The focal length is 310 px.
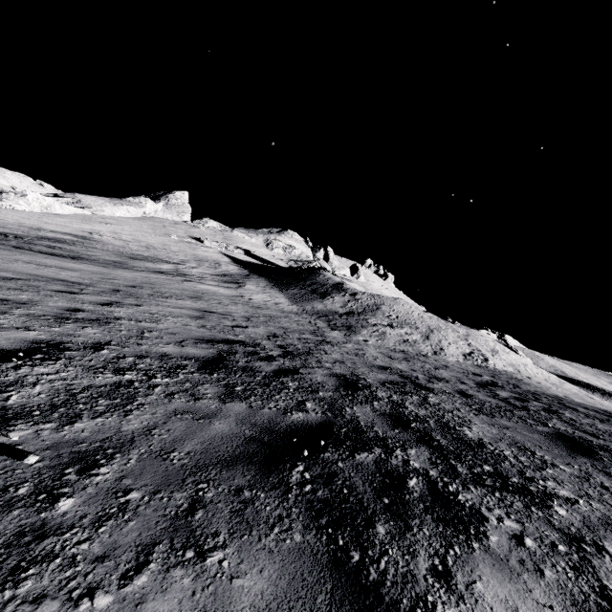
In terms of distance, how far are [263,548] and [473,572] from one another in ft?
3.34

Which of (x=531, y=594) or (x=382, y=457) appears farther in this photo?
(x=382, y=457)

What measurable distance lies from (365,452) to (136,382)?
2.45 m

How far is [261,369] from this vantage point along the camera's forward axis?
482 cm

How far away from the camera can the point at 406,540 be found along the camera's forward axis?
5.26 feet

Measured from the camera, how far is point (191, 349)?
16.6 ft

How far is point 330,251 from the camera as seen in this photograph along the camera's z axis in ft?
120

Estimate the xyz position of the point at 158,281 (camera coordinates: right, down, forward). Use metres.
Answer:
(-6.77, -1.12, 14.03)

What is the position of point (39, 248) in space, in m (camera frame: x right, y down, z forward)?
(-12.48, -2.71, 14.34)

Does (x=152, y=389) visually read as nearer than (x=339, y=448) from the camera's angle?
No

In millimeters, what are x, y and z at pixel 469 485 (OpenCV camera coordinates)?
(1225, 1347, 2299)

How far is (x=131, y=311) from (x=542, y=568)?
7510 millimetres

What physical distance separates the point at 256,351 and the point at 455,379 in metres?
6.36

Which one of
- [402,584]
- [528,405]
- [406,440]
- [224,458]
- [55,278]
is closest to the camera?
[402,584]

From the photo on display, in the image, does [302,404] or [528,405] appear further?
[528,405]

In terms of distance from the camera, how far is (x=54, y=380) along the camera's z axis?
285 cm

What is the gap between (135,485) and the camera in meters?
1.67

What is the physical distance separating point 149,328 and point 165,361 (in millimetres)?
1938

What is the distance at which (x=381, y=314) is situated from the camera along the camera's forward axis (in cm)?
2034

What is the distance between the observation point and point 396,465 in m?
2.42

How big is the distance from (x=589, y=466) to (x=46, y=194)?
45754 millimetres

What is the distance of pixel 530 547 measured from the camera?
1.72m

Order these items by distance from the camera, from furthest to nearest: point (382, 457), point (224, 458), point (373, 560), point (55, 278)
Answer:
point (55, 278)
point (382, 457)
point (224, 458)
point (373, 560)
